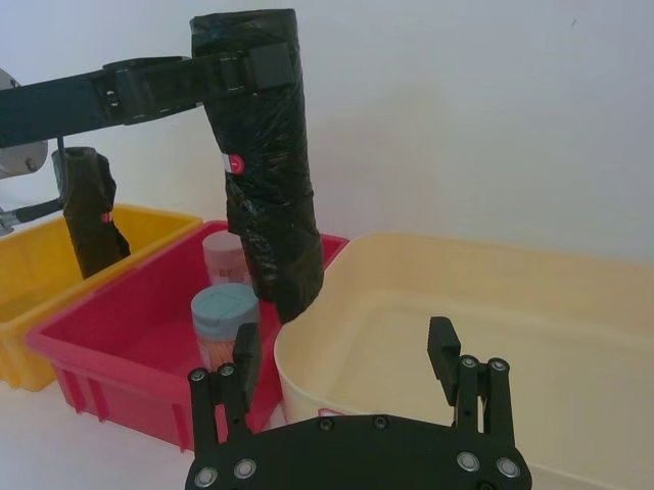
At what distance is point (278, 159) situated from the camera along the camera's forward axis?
0.676ft

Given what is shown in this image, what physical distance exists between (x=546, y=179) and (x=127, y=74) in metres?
0.414

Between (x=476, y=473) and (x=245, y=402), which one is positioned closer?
(x=476, y=473)

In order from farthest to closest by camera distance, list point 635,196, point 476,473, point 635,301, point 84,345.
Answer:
point 635,196
point 635,301
point 84,345
point 476,473

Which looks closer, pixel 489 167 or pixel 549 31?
pixel 549 31

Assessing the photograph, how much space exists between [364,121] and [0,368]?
422mm

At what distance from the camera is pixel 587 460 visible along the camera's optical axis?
279 mm

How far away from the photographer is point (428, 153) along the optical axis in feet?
1.515

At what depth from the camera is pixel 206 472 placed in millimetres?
101

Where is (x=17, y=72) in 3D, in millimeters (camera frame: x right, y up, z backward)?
(-480, 266, -614)

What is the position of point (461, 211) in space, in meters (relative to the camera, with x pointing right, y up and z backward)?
(0.158, 0.039, -0.477)

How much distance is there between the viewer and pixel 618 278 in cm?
37.4

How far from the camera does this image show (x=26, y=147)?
0.211 m

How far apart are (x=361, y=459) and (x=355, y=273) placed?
32.2cm

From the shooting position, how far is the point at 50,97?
0.591ft

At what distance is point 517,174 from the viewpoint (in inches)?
17.24

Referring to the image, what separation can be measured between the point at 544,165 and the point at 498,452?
39.9 cm

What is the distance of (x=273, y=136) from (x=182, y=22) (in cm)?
39.7

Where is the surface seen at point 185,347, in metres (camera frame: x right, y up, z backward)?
(-0.135, -0.097, -0.376)

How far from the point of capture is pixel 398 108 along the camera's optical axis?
1.485 ft

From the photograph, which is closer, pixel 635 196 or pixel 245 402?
pixel 245 402

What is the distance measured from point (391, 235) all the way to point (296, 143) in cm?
24.2

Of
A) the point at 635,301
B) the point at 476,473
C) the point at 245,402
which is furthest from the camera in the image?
the point at 635,301
